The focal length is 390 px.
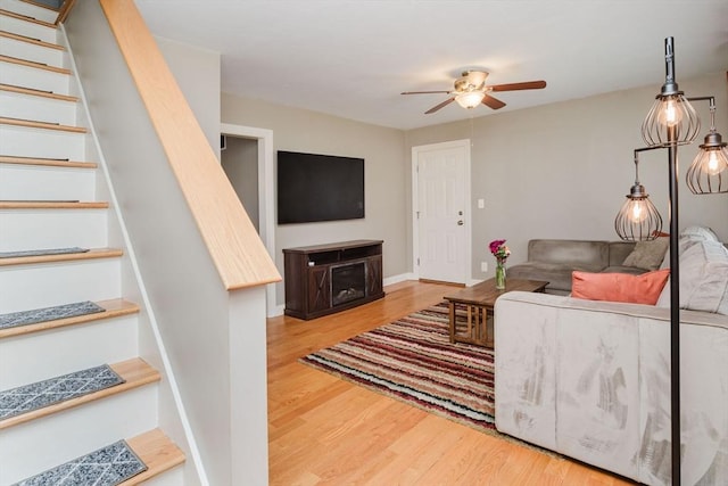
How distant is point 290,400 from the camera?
7.89 ft

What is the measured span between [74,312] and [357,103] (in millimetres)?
3772

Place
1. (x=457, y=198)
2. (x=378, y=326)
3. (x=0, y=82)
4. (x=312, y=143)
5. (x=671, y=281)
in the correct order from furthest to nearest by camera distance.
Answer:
(x=457, y=198)
(x=312, y=143)
(x=378, y=326)
(x=0, y=82)
(x=671, y=281)

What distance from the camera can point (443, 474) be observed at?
1.72m

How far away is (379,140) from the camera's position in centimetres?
584

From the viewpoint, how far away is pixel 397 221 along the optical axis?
20.3ft

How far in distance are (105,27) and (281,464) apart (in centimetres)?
214

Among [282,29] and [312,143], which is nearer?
[282,29]

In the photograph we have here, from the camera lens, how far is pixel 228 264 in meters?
1.02

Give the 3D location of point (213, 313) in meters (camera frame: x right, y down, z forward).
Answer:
(-0.42, 0.19, 1.08)

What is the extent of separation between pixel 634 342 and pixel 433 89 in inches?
129

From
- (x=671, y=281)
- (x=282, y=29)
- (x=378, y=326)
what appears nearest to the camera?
(x=671, y=281)

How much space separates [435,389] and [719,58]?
12.3 ft

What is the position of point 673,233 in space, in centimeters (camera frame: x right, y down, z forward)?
(104, -3, 132)

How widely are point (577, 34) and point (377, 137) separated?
3246 mm

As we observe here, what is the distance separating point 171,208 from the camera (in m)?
1.26

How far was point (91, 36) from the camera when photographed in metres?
1.98

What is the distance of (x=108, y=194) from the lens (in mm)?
1767

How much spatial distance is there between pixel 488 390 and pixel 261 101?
361 centimetres

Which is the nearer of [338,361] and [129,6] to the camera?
[129,6]

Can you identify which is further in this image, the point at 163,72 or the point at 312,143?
the point at 312,143

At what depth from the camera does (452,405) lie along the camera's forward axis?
2303 millimetres

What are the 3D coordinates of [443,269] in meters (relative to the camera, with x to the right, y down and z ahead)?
(1.20, 0.40, 5.96)
